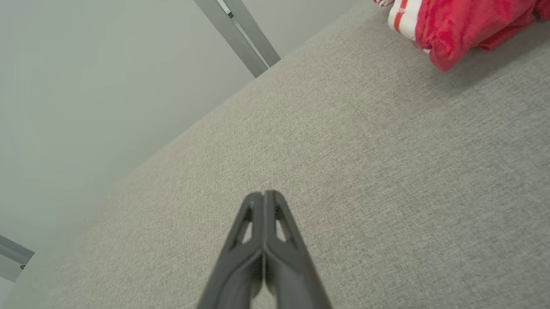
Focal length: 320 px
Query: Quick one: depth of the point at column 13, row 162?
Result: Looks like 82 centimetres.
Query: Work out how far the point at column 434, row 21 is from the point at column 129, row 231.
Result: Somewhere around 35 centimetres.
Query: Find how much deeper the point at column 270, row 42 is than the point at column 129, row 231 in this image.
Result: 39 centimetres, approximately.
Query: Depth reading at the point at column 434, row 21?
Result: Roughly 21 centimetres from the viewpoint.
Query: Can you tell how far the point at column 190, row 188 is from the camera?
Result: 34 centimetres.
Query: How much extra depth does the point at column 438, row 57 have over the point at column 537, row 229?
Result: That's about 5 centimetres.
